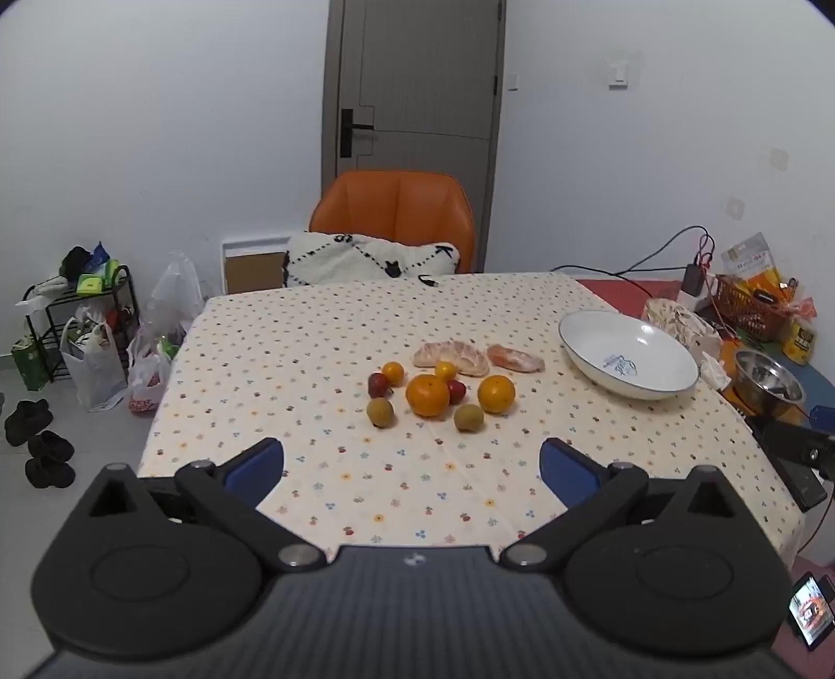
Q: Find the white plate at [630, 356] in the image. Is the large orange at [497, 392] to the right or left of it?
A: left
Q: in the frame, does the rack at [126, 331] sit left or right of the larger orange at [427, 395]?
A: left
Q: Quick check: is the larger orange at [427, 395] narrow enough for fingers that open to 0.1 meters? Return a boolean.
A: true
Q: Tell me whether the larger orange at [427, 395] has to head closer to the camera or farther from the camera to reach the rack at [126, 331].
A: farther
Q: Assess: is the large orange at [497, 392] too wide for a finger spread of 0.08 meters? Return a boolean.
A: false
Q: If the gripper picked up the white plate at [630, 356], would it bring it closer to the camera or farther from the camera to place it at the rack at [126, 331]?
A: farther
Q: Does sliding the large orange at [497, 392] across to the rack at [126, 331] bring it closer to the camera or take it farther from the camera?
A: farther
